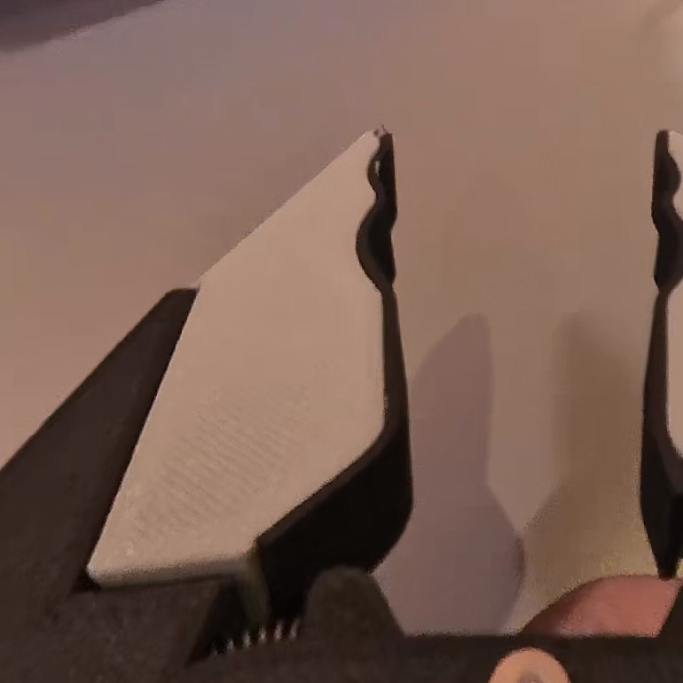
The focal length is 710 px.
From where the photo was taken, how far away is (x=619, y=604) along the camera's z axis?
0.170m

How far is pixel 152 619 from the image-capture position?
0.069 meters

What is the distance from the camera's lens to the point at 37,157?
250 mm

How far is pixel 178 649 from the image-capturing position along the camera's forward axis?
0.217 ft

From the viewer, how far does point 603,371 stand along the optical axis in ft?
0.660

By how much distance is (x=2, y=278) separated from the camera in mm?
232

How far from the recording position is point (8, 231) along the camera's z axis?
9.41 inches

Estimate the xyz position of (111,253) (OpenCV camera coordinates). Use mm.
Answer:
(-63, -29, 233)

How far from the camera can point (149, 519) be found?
76mm

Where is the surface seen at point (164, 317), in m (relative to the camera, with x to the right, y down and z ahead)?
(-0.020, -0.004, 0.097)

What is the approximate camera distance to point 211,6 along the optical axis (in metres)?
0.278
